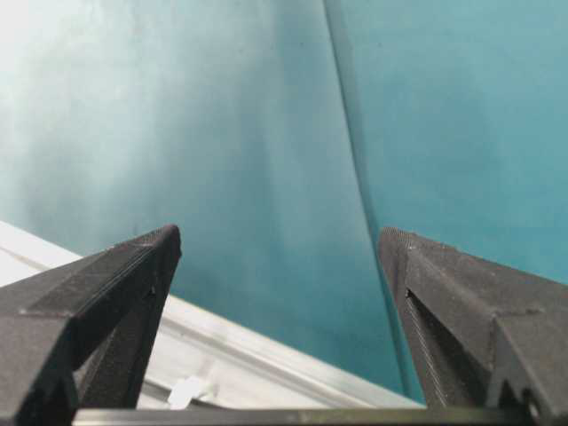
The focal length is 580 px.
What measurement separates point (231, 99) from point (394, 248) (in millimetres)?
246

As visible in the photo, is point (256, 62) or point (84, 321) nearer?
point (84, 321)

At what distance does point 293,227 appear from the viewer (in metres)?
0.337

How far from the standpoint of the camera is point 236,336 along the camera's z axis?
0.284 meters

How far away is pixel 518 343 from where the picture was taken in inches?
3.28

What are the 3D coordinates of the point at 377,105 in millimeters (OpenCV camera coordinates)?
(62, -75, 370)

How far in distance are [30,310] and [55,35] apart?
33.0 cm

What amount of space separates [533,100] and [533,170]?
5.1cm

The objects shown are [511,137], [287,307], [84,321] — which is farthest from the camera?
[511,137]

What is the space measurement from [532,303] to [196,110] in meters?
0.294

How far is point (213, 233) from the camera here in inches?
13.11

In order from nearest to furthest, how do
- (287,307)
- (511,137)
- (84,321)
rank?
(84,321), (287,307), (511,137)

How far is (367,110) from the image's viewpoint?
0.368 m

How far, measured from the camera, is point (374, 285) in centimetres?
32.8

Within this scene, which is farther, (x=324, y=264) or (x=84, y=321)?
(x=324, y=264)

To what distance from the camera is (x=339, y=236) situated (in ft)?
1.105

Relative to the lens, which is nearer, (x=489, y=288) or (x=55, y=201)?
(x=489, y=288)

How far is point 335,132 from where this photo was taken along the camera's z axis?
0.360 meters

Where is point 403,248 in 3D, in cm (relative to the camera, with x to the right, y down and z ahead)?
(2.8, 0.6, 13.3)

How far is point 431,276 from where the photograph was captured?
0.382 ft

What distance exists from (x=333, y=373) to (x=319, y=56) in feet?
0.679

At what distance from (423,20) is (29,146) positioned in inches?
10.61

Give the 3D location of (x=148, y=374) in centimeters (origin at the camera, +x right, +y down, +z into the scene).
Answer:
(-6.4, 7.4, 27.9)
